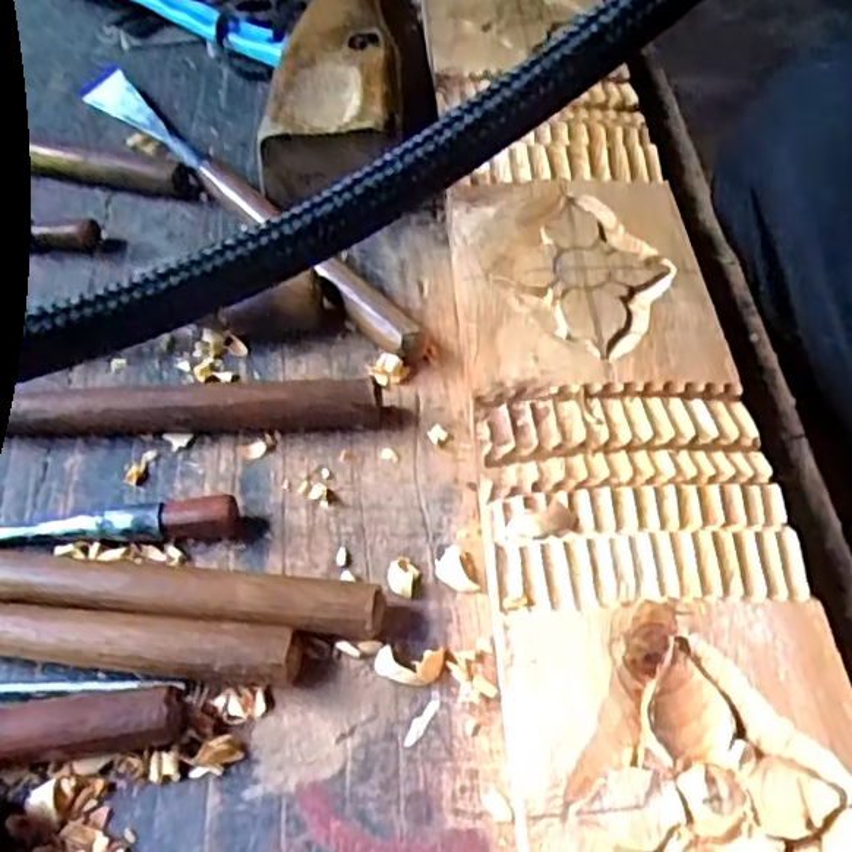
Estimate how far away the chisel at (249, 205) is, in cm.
40.6
